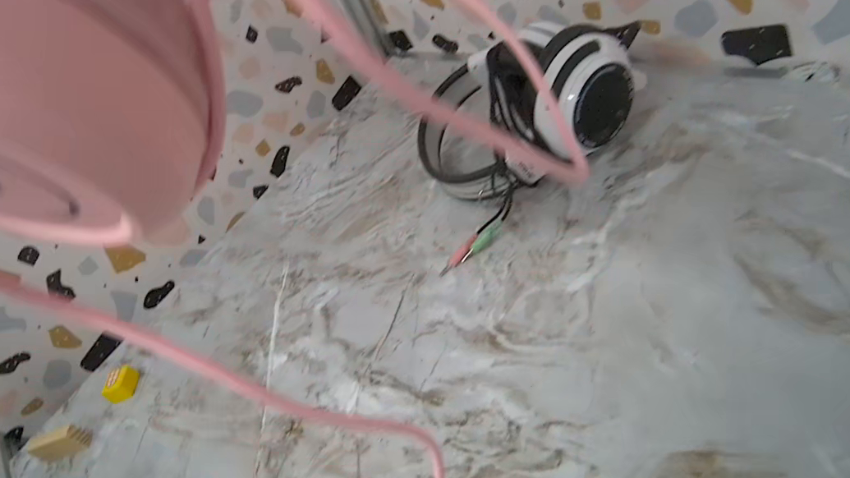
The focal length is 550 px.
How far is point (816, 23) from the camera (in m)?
0.45
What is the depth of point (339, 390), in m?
0.47
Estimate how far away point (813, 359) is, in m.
0.32
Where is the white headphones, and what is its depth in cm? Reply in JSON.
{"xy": [583, 56], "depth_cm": 44.5}
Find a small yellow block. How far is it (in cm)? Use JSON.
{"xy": [123, 378], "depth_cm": 60.9}
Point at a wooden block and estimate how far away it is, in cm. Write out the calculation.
Position in the image: (68, 439)
Endpoints: (29, 454), (91, 434)
Size in pixels = √((91 − 29)² + (454 − 434)²) = 65 px
Physical size ≈ 6.9 cm
Distance = focal length × physical size ÷ size in pixels = 550 × 6.9 ÷ 65 = 58.4 cm
